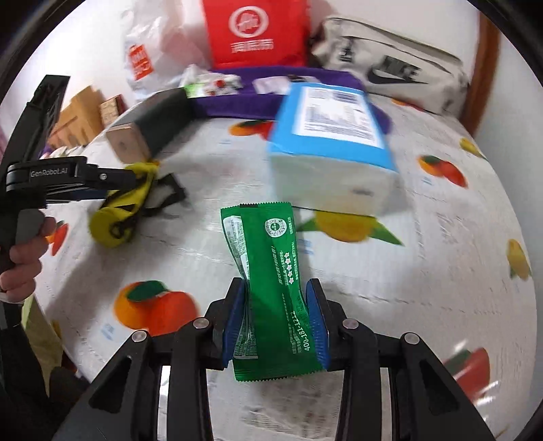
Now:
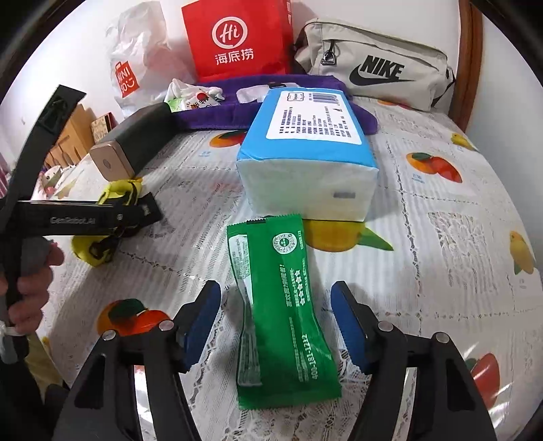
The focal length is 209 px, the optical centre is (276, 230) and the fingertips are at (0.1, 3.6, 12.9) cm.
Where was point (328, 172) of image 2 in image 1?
[351, 171]
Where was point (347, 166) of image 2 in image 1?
[369, 167]
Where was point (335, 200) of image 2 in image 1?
[354, 196]
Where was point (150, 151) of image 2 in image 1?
[167, 135]
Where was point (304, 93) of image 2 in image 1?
[326, 90]
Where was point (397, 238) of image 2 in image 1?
[407, 235]
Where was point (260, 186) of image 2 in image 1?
[287, 178]
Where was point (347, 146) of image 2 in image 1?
[368, 148]
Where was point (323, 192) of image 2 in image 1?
[344, 189]
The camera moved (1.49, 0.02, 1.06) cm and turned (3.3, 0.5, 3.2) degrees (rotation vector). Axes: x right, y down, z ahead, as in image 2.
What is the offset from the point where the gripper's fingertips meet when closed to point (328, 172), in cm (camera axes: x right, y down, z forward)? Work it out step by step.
Same point in image 1: (351, 171)
Lens distortion: too large to triangulate
Depth by eye ~ 11.9 cm
Right of the camera ~ 3.1 cm
Down from the camera ~ -3.5 cm
From the fingertips = (right, down, depth) - fingertips = (3.1, -3.5, 11.9) - (0.1, 3.6, 12.9) = (3.0, -7.1, -1.0) cm
If I closed now, would that point be between the fingertips? no
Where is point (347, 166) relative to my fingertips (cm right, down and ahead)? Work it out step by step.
Same point in image 1: (369, 167)
Lens distortion: too large to triangulate
Depth by eye ~ 11.4 cm
Right of the camera ~ 4.2 cm
Down from the camera ~ -3.8 cm
From the fingertips = (right, down, depth) - fingertips = (4.2, -3.8, 11.4) - (0.1, 3.6, 12.9) = (4.1, -7.4, -1.5) cm
If I closed now, would that point be between the fingertips? no
